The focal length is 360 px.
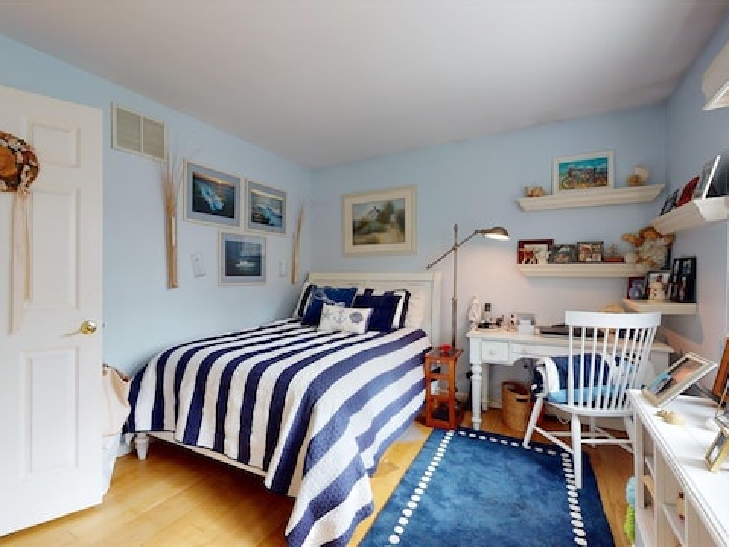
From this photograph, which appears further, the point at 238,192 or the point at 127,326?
the point at 238,192

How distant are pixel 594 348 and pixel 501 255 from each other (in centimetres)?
133

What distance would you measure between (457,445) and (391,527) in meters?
0.98

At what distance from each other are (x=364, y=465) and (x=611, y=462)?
1693 mm

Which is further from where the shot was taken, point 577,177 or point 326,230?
point 326,230

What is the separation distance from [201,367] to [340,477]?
0.99 meters

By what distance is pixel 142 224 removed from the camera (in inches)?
91.6

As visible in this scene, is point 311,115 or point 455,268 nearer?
point 311,115

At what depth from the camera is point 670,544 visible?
4.23 ft

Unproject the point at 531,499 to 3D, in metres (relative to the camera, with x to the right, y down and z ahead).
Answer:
(0.86, 1.18, 1.99)

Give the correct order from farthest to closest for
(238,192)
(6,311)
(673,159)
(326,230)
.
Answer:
(326,230), (238,192), (673,159), (6,311)

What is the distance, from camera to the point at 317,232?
409cm

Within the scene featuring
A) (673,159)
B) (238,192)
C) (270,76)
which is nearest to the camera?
(270,76)

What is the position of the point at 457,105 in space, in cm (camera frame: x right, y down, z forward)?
(65, -123, 271)

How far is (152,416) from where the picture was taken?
2.06 m

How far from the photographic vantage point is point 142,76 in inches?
83.0

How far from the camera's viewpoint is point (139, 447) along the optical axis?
2.16 metres

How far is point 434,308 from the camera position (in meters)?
3.40

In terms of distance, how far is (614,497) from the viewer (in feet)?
6.72

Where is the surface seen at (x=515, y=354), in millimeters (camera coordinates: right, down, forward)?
(1063, 585, 2730)

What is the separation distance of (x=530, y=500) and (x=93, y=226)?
106 inches

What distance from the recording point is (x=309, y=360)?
2002 mm

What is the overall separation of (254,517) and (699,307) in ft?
8.48
